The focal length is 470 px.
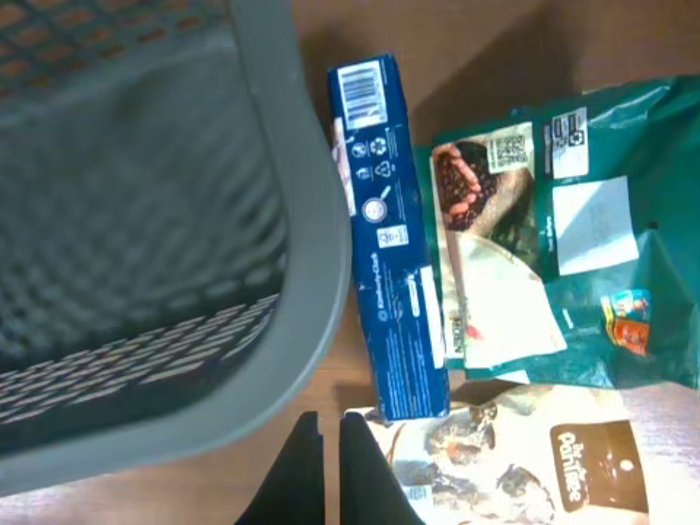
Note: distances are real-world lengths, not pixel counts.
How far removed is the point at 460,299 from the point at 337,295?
0.240 metres

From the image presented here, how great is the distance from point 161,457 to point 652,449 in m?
0.414

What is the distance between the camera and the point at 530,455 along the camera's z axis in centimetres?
38.5

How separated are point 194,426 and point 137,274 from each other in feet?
1.001

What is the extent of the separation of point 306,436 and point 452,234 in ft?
0.994

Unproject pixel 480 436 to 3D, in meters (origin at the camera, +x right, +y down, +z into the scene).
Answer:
(0.108, 0.144, 0.395)

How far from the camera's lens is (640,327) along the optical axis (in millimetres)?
301

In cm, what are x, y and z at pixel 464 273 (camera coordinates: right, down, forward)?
(8.6, 0.8, 36.2)

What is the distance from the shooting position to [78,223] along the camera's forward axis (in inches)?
16.45

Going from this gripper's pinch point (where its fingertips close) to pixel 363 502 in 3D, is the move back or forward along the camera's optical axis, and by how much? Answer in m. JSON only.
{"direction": "back", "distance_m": 0.034}

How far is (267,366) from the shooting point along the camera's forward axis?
0.144 m

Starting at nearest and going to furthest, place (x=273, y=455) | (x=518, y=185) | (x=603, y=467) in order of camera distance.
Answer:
1. (x=518, y=185)
2. (x=603, y=467)
3. (x=273, y=455)

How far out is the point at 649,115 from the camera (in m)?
0.299

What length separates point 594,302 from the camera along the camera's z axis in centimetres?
31.1

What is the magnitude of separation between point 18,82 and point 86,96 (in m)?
0.052

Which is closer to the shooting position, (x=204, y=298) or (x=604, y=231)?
(x=604, y=231)

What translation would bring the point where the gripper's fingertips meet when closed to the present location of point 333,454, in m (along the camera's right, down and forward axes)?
(-0.012, 0.139, 0.334)

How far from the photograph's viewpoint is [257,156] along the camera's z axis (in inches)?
15.82

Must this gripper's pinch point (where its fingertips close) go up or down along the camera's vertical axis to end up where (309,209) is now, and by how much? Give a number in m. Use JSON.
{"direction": "up", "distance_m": 0.051}

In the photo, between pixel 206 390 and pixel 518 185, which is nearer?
pixel 206 390

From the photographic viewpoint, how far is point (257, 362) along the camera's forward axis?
0.144 metres

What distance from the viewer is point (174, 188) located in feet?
1.339

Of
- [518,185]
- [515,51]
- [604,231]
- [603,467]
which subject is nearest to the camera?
[604,231]

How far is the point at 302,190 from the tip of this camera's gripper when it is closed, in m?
0.076

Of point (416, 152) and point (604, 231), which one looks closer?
point (604, 231)

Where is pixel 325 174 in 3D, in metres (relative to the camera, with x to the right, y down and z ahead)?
(-0.007, -0.027, 0.144)

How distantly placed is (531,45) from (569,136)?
0.445 ft
